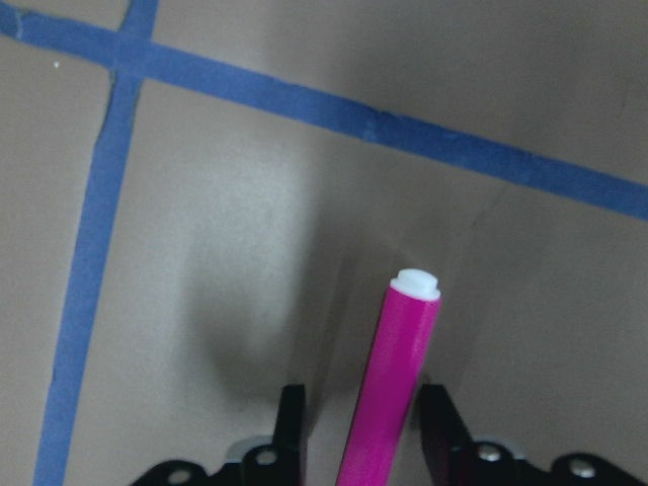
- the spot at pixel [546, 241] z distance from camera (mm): 148
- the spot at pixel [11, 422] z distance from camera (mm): 160
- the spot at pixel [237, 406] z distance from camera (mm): 158
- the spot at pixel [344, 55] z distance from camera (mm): 138
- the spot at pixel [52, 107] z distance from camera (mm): 140
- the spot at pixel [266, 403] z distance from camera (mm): 158
